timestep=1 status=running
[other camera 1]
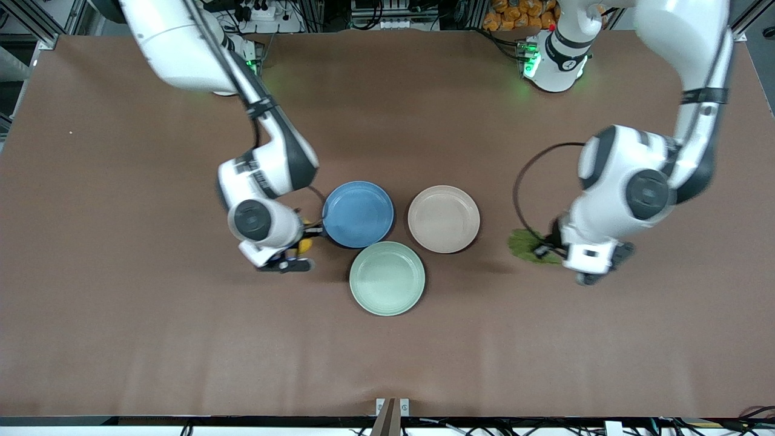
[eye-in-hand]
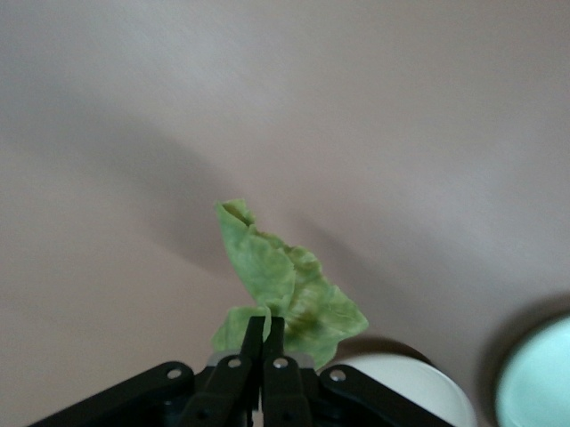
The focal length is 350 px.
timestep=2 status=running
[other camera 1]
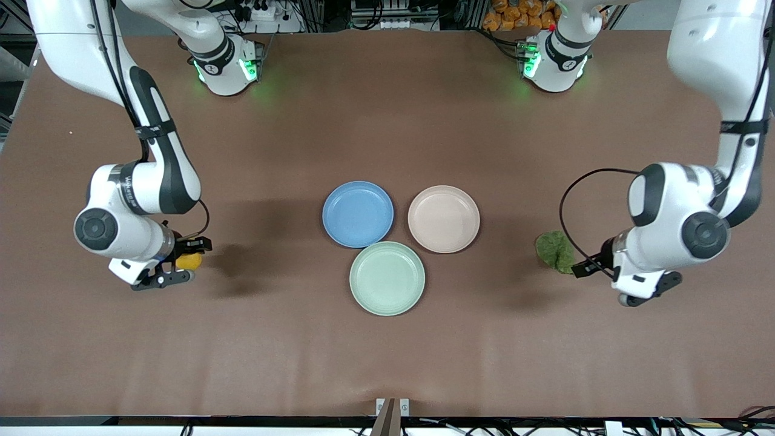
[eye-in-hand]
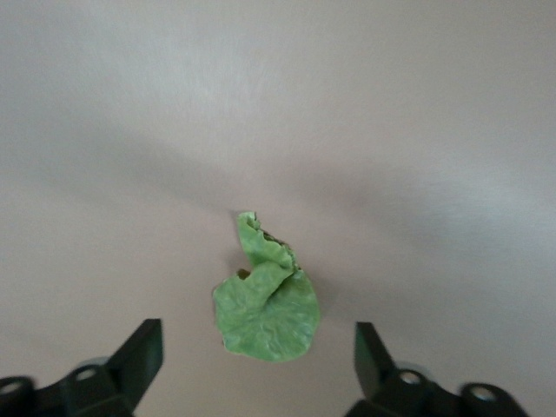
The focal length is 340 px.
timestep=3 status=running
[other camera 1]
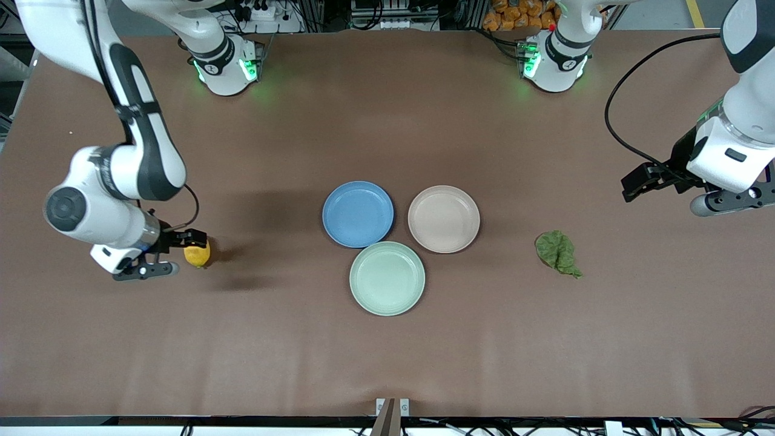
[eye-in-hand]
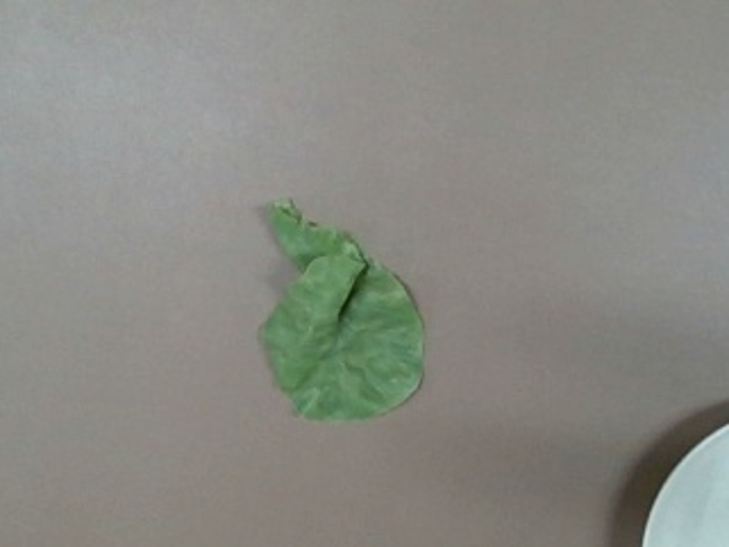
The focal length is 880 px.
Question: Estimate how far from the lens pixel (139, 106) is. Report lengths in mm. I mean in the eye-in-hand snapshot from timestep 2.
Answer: 286 millimeters

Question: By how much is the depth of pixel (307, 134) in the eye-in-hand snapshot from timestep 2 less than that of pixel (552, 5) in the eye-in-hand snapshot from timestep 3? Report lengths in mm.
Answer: 270 millimeters

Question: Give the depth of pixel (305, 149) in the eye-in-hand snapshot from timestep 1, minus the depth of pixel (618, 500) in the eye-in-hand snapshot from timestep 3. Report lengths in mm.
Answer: -256 millimeters

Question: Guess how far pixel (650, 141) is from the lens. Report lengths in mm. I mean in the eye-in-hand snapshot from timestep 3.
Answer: 561 millimeters

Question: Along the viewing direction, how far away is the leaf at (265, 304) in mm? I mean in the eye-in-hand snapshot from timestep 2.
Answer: 312 millimeters

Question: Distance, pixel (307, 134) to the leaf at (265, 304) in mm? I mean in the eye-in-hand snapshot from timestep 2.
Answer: 158 millimeters

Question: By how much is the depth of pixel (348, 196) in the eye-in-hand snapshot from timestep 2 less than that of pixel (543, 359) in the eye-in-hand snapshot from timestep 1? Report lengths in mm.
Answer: 72 millimeters

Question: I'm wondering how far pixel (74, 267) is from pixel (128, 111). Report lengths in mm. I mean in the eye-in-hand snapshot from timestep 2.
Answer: 161 millimeters

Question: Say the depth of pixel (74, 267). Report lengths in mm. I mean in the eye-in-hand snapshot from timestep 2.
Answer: 325 millimeters

